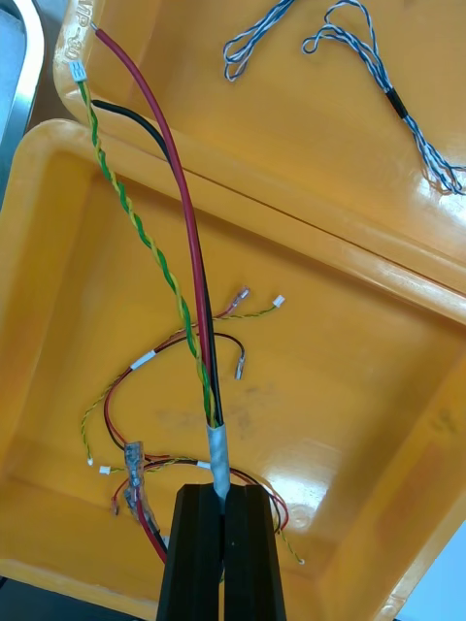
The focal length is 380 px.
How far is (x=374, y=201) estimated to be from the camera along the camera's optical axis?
0.859ft

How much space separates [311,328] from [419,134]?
14.9 cm

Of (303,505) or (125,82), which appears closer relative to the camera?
(125,82)

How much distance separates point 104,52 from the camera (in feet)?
0.63

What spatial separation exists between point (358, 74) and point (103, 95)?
0.516ft

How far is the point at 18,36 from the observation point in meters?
0.23

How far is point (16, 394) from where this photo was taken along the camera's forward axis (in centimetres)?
29.3

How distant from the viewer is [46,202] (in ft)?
0.69

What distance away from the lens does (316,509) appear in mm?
336

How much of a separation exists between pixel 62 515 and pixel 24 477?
0.05 m

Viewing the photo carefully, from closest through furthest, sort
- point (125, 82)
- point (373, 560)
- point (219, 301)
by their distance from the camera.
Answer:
point (125, 82) → point (219, 301) → point (373, 560)

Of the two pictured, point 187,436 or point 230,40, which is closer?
point 230,40

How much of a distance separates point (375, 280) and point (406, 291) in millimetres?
19

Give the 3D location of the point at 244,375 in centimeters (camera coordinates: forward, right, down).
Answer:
(29.8, 1.5, 5.1)

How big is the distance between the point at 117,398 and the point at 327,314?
0.575 feet

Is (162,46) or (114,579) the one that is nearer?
(162,46)

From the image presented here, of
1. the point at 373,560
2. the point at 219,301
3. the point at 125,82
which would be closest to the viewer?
the point at 125,82

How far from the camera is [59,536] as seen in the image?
0.983 ft

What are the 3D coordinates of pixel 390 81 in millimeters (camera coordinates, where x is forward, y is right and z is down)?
(240, 105, -145)

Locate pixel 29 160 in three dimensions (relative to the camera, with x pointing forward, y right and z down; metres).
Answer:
(0.192, -0.099, -0.076)

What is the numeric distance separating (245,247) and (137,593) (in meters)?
0.27

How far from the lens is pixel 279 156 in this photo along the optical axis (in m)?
0.25

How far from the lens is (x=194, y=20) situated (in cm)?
23.1
